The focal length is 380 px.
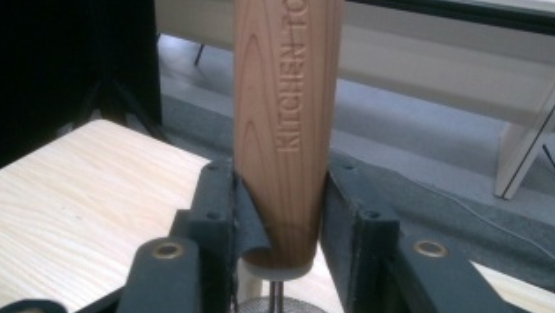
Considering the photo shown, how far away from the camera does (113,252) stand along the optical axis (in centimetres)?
44.8

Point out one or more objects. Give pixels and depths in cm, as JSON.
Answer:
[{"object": "wooden handle", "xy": [289, 102], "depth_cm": 8.9}]

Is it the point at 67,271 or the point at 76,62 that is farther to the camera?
the point at 76,62

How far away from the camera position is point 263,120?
0.090 m

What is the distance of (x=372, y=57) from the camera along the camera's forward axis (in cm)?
159.9

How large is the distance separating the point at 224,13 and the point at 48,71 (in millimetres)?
809

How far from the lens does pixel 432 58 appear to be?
4.962 feet

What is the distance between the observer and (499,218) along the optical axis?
1582mm

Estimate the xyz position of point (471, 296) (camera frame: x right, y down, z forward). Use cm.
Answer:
(3.0, 2.2, 6.3)

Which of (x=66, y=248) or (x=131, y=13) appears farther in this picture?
(x=131, y=13)

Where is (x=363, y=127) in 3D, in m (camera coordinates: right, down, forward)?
(0.446, -0.152, 2.061)

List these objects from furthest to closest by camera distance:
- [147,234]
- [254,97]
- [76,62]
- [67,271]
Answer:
[76,62], [147,234], [67,271], [254,97]

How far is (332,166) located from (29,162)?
2.018 ft

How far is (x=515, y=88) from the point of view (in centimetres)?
145.8

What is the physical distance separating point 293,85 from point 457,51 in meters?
1.568

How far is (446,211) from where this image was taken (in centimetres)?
159.2

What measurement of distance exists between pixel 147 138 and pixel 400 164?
141.6 cm

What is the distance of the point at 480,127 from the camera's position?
214.2cm
